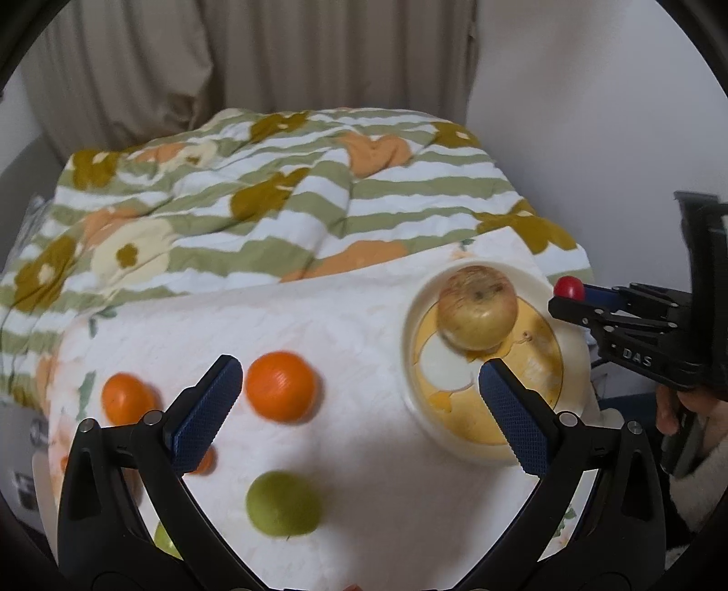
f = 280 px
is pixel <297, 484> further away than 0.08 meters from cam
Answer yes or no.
yes

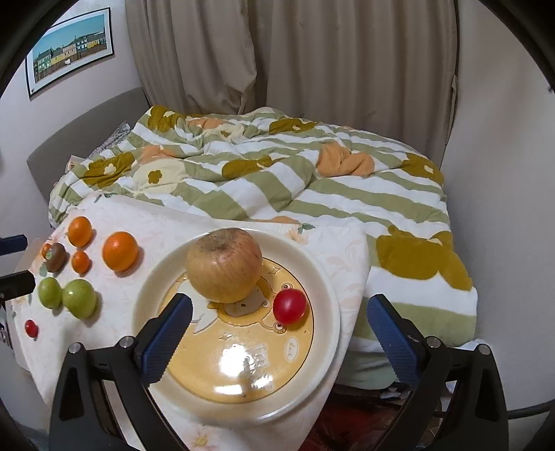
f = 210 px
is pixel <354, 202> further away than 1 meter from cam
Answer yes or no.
no

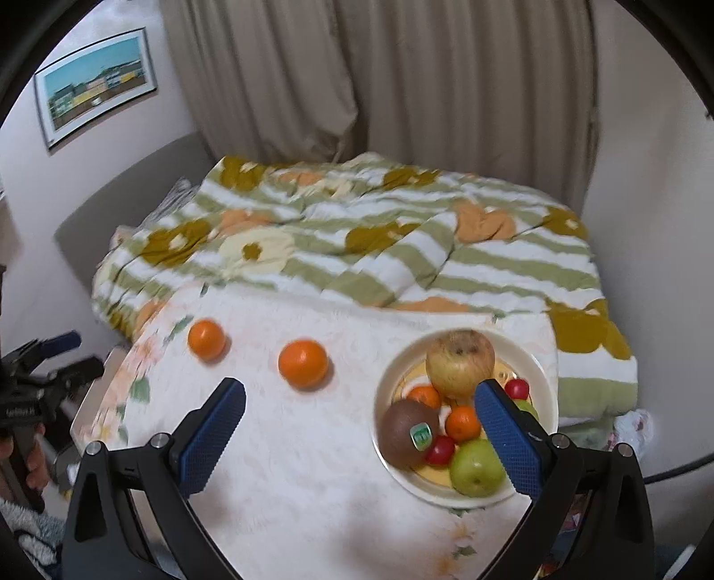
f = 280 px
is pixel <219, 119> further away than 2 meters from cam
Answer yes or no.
no

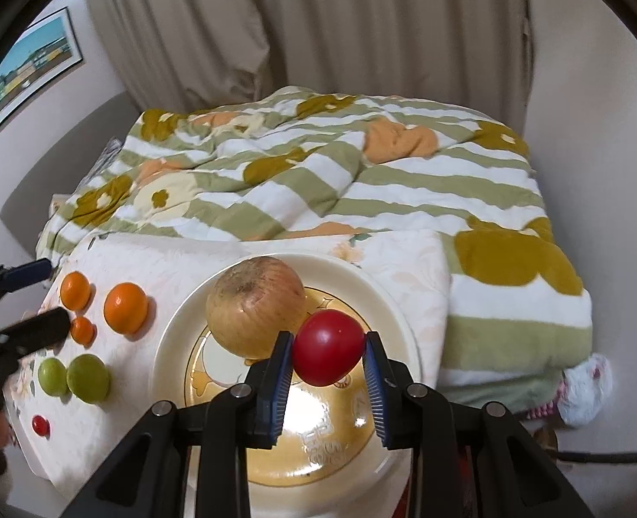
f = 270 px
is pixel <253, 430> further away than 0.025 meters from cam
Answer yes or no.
yes

